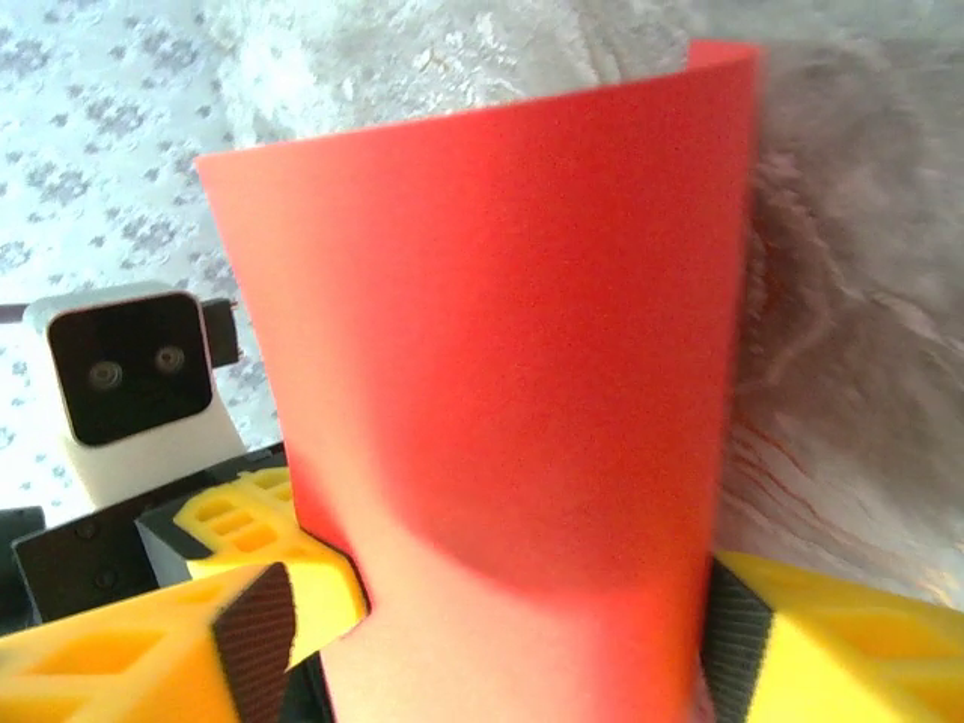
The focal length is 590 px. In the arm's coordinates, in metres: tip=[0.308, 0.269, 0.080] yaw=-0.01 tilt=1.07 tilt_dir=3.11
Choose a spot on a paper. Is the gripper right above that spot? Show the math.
Paper: pixel (512, 333)
Spot straight below the gripper: (505, 578)
Error right in the image ≈ 0.004 m
Error up in the image ≈ 0.044 m
Image right, in the arm's axes = (cos(yaw), sin(yaw)) = (cos(-0.01), sin(-0.01)) = (1.000, -0.010)
Image up, in the arm's axes = (-sin(yaw), cos(yaw)) = (0.010, 1.000)
Move = error right * image right + error up * image up = 0.004 * (1.000, -0.010) + 0.044 * (0.010, 1.000) = (0.004, 0.044) m
Goal = tip + move = (0.308, 0.269) + (0.004, 0.044) = (0.312, 0.313) m
Length of the move = sqrt(0.004^2 + 0.044^2) = 0.044 m
Lined up (within 0.02 m)? 0.044 >= 0.02, so no
